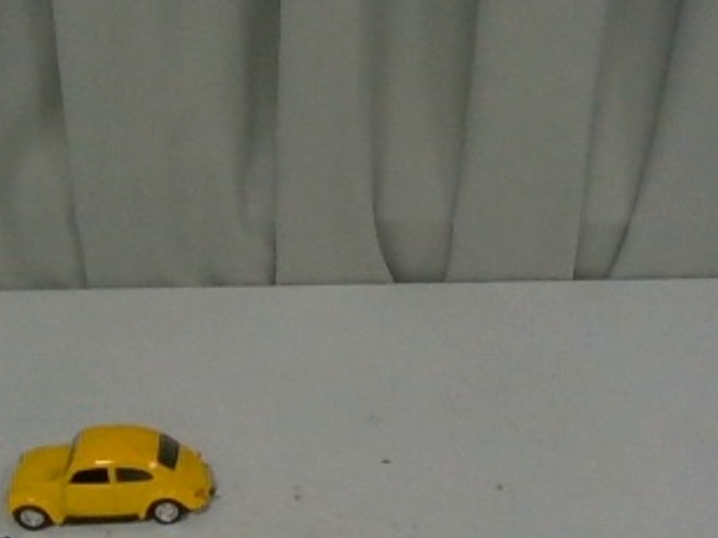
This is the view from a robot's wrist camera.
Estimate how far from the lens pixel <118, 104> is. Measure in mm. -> about 595 mm
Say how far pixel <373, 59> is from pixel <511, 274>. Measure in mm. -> about 182 mm
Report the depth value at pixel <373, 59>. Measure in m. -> about 0.606 m
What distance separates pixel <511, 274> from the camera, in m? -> about 0.673 m
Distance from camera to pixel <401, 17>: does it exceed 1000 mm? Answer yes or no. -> no
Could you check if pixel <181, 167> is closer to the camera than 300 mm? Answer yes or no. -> no
